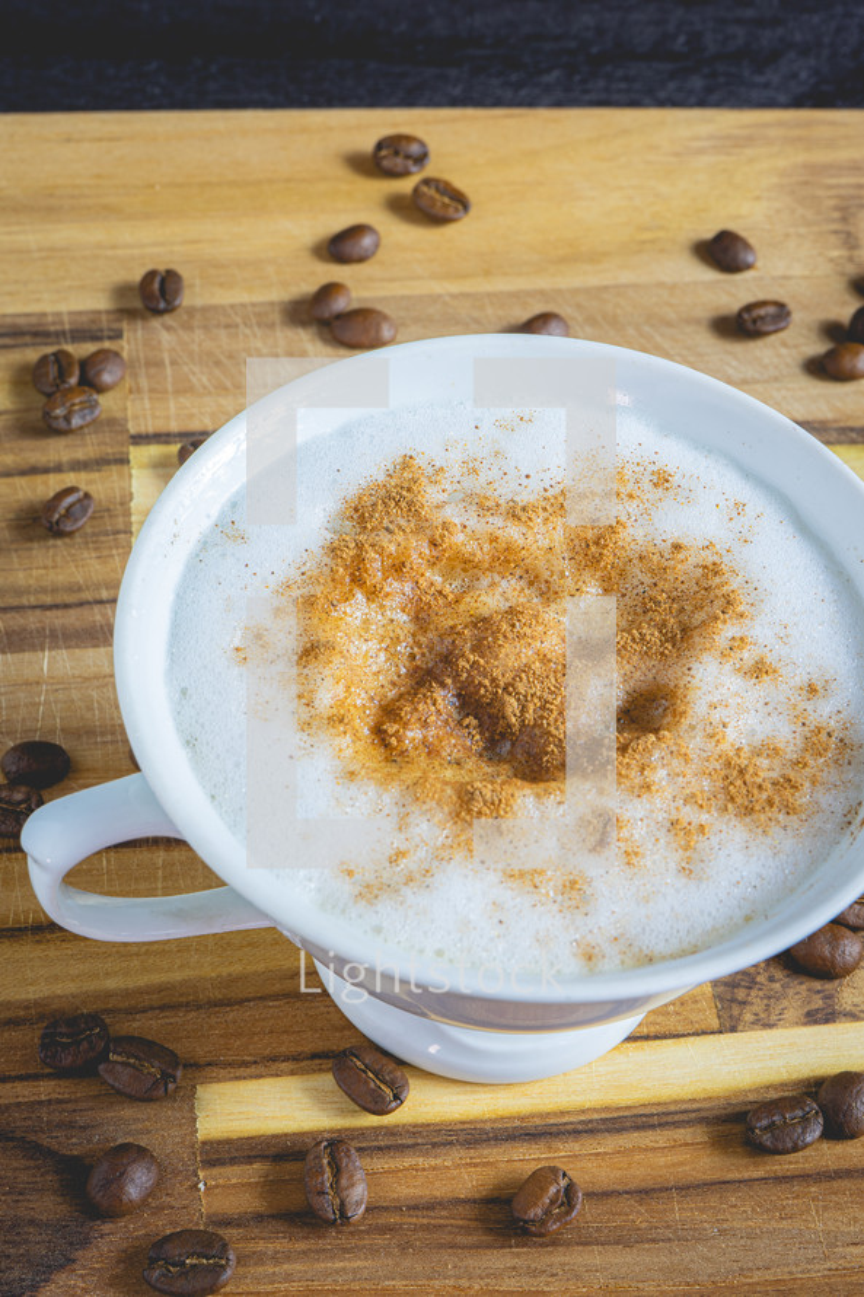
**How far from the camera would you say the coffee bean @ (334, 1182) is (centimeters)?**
Roughly 24.6 centimeters.

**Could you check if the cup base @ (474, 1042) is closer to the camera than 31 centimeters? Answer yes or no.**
Yes.

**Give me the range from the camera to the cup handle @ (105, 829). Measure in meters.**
Looks like 0.219 meters.

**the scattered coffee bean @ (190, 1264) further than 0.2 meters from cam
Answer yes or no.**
Yes.

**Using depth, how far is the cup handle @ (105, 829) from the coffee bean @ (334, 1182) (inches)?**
It comes to 2.4 inches.

